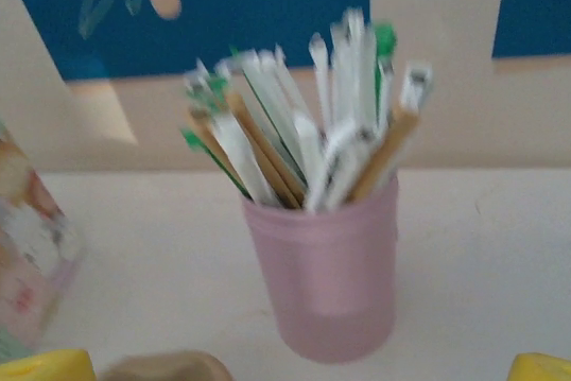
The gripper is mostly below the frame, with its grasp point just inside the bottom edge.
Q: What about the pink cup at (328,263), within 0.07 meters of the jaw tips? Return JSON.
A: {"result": false}
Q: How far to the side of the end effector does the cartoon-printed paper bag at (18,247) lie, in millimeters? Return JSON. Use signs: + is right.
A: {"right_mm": -254}
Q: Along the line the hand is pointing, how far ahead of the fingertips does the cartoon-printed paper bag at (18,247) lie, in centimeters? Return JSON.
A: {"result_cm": 25.3}
